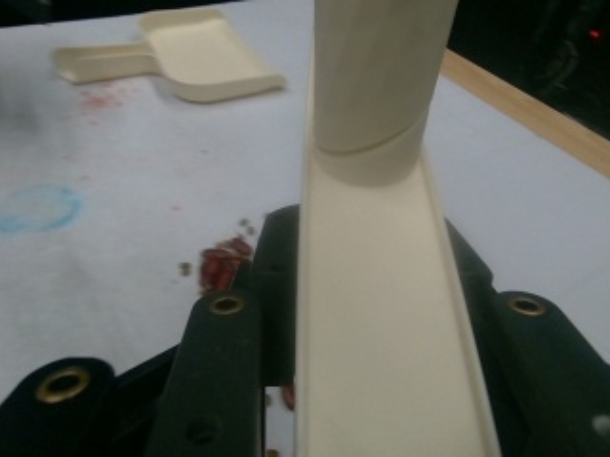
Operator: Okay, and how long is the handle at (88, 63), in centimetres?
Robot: Best guess, 8.7 centimetres.
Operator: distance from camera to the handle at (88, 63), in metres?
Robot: 0.359 metres from the camera.
